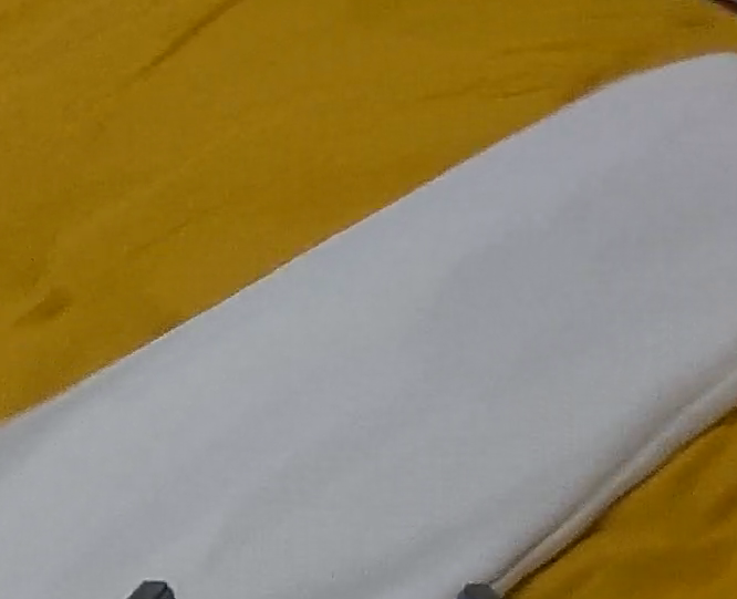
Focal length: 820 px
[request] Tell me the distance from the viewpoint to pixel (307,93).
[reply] The depth is 0.390 m.
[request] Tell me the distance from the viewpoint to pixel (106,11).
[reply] The depth is 0.591 m.
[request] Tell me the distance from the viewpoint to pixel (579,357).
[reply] The depth is 0.224 m.
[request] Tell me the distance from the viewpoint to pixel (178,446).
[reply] The depth is 0.245 m.
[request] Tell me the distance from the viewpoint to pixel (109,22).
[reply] The depth is 0.570 m.
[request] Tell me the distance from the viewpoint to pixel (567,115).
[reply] The depth is 0.295 m.
